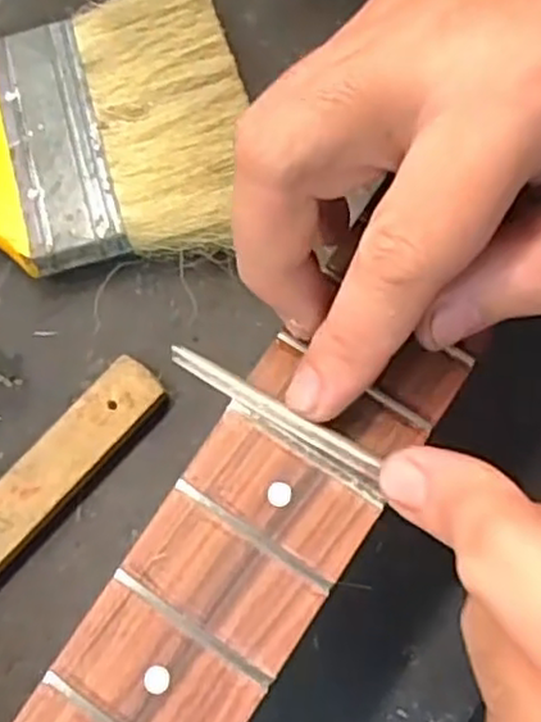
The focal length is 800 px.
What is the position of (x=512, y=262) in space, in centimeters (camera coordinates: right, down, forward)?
(6.0, -2.5, 19.8)

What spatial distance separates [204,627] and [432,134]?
132mm

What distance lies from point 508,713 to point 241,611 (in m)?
0.067

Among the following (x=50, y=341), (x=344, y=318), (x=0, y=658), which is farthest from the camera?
(x=50, y=341)

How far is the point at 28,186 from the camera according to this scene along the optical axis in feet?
0.927

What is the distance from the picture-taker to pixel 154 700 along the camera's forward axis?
19.6 cm

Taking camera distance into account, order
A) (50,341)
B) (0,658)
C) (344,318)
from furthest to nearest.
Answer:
1. (50,341)
2. (0,658)
3. (344,318)

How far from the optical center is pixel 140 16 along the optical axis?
0.972 ft

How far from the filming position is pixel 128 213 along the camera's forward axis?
28.0 centimetres

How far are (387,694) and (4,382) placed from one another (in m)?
0.168

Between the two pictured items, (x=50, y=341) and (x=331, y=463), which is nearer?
(x=331, y=463)

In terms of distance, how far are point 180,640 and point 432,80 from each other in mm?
148

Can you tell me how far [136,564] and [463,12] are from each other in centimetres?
15.7

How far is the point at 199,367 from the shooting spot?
0.721 feet

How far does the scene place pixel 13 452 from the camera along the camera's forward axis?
278 mm

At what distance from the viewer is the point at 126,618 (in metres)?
0.202

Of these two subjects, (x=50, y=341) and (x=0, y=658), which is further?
(x=50, y=341)

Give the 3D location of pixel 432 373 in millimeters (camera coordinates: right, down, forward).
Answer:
(45, 3, 221)

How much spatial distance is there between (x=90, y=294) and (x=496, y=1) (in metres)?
0.171

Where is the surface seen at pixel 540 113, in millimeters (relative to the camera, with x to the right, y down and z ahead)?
(58, -54, 172)

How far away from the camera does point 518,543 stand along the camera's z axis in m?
0.156

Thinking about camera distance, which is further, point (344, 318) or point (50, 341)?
point (50, 341)

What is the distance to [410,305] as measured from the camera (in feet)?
0.615
